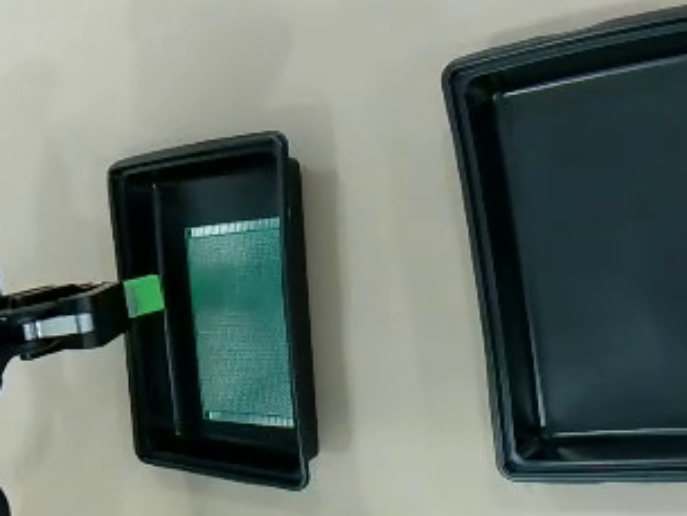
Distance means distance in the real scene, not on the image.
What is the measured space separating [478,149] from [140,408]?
10.36 inches

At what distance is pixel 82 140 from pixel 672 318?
398 millimetres

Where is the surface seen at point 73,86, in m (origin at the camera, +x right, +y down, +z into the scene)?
(-0.189, -0.125, 0.542)

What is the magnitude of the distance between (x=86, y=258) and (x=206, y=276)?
0.116 metres

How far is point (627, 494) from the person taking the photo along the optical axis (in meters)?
0.347

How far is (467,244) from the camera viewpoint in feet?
1.274

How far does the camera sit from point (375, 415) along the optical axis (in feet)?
1.388

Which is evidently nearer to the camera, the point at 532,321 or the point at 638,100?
the point at 638,100

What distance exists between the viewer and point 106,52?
520 millimetres

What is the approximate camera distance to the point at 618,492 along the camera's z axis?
35.0 cm

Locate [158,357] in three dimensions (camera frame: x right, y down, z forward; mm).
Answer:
(-114, 60, 486)

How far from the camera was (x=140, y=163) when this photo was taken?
0.466 metres

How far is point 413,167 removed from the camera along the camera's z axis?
15.80 inches

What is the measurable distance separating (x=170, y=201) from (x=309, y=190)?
105 millimetres

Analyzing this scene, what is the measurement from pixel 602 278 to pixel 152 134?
29.4cm

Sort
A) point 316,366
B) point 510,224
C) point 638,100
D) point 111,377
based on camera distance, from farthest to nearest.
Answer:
point 111,377 > point 316,366 > point 510,224 > point 638,100

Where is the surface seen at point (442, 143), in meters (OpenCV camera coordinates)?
(0.048, -0.057, 0.392)

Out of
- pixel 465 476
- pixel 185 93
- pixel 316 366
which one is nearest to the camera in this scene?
pixel 465 476

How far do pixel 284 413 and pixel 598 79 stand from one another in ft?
0.820

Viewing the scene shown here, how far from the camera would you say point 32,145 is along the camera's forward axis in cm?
57.1

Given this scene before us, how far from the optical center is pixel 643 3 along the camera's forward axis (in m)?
0.331

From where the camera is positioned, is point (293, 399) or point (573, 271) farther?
point (293, 399)

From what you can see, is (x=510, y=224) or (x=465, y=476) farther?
(x=465, y=476)
